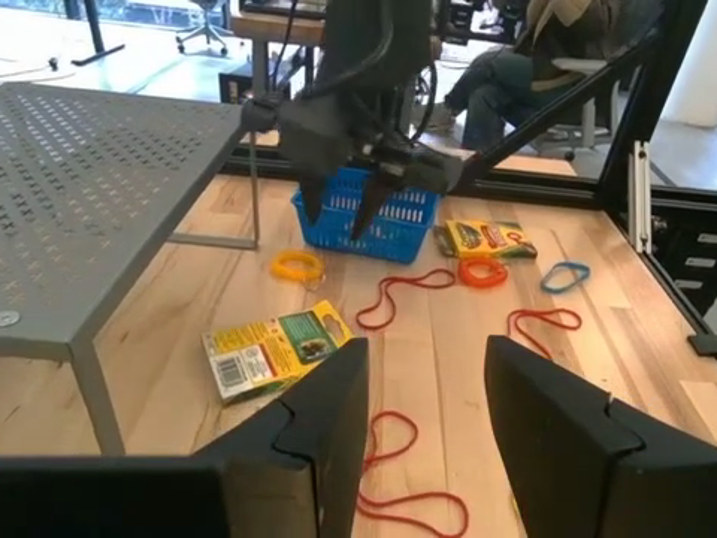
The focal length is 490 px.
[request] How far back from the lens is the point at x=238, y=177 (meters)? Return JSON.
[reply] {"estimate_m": 0.688}
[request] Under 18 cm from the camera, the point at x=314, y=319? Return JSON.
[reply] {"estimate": false}
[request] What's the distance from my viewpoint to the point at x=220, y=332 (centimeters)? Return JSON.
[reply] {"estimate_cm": 41.5}
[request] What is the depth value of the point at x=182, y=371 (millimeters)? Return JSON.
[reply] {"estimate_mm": 392}
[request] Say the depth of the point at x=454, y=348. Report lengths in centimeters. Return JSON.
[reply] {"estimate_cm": 43.1}
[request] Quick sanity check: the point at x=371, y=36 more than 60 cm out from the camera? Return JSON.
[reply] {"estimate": false}
